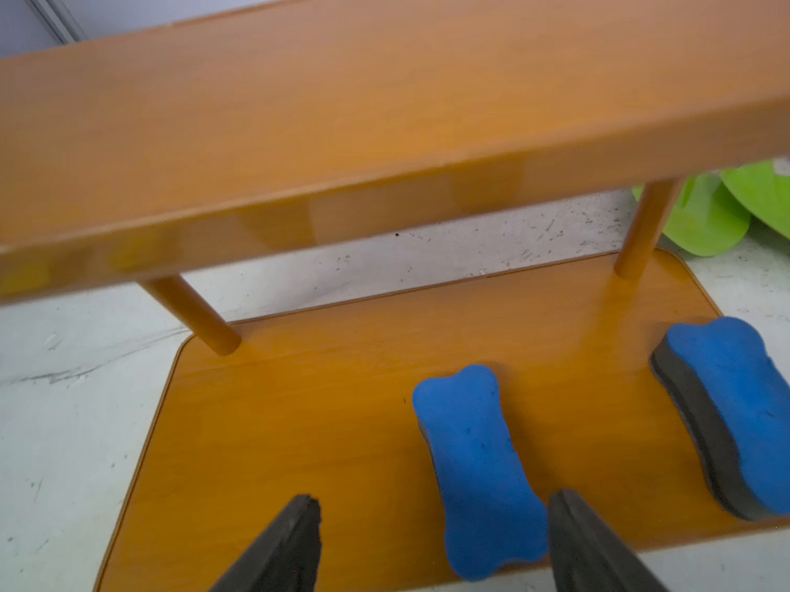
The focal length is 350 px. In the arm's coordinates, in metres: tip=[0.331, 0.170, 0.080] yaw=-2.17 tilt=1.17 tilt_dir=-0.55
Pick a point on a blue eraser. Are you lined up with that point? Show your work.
Blue eraser: pixel (497, 516)
Where the gripper would land, going straight down: (445, 537)
Gap right in the image ≈ 0.019 m
Gap up in the image ≈ 0.007 m
Image right, in the arm's axes = (cos(yaw), sin(yaw)) = (cos(-2.17), sin(-2.17)) = (-0.564, -0.826)
Image up, in the arm's axes = (-sin(yaw), cos(yaw)) = (0.826, -0.564)
Move = gap right × image right + gap up × image up = 0.019 × (-0.564, -0.826) + 0.007 × (0.826, -0.564) = (-0.005, -0.020) m
New position = tip + move = (0.331, 0.170) + (-0.005, -0.020) = (0.326, 0.150) m
Length of the move = √((-0.005)² + (-0.020)²) = 0.021 m
Lined up (within 0.02 m)? 0.021 ≥ 0.02, so no
